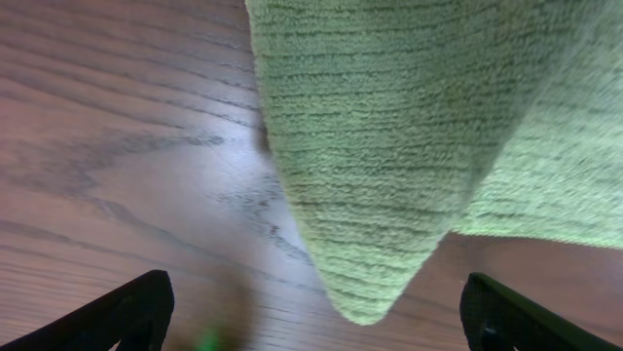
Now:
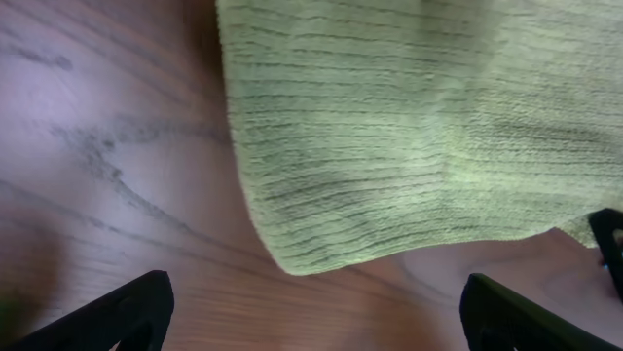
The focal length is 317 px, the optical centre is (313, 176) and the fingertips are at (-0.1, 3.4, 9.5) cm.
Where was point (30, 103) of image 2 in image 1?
[200, 180]
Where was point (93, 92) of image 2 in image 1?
[242, 160]
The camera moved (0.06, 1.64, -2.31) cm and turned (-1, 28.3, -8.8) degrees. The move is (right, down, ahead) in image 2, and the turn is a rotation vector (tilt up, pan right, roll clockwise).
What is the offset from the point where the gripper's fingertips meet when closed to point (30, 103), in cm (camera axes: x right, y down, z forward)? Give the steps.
In image 1: (200, 180)
Lens distortion: small
With the camera's turn undone = (200, 180) rotated by (1, -28.3, 8.8) degrees = (-36, 135)
Disparity in x = -36 - 30 = -66 px
Pixels from centre = -36 - 313 = -349 px
Depth = (focal length × move right - pixels from centre × move ahead) / disparity = (317 × 0.06 - (-349) × (-2.31)) / (-66) = (19.02 - 806.19) / (-66) = -787.17 / (-66) = 11.9 cm
Right of the camera ≈ -10.8 cm
Down from the camera ≈ -2.7 cm
From the fingertips = (right, down, depth) - fingertips = (-10.8, -2.7, 11.9) - (-0.1, 3.4, 9.5) = (-10.7, -6.1, 2.4) cm
Between the fingers? no
